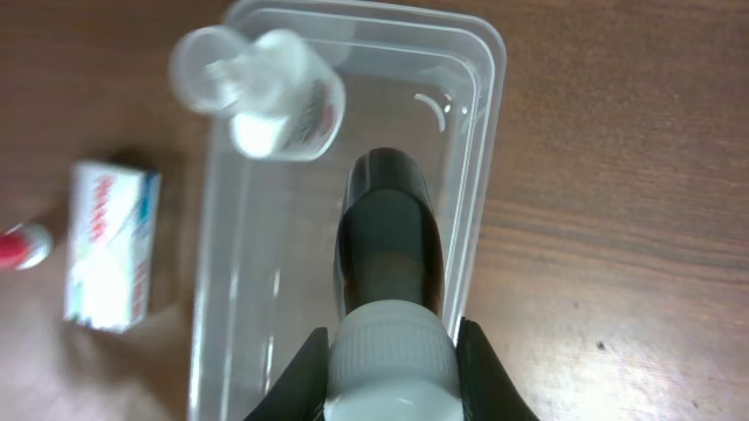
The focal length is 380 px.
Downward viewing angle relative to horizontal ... 81°
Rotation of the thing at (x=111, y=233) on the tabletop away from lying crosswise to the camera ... 80°
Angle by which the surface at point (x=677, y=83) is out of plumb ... 90°
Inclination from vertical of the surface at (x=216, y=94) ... 62°
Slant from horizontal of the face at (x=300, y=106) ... 88°
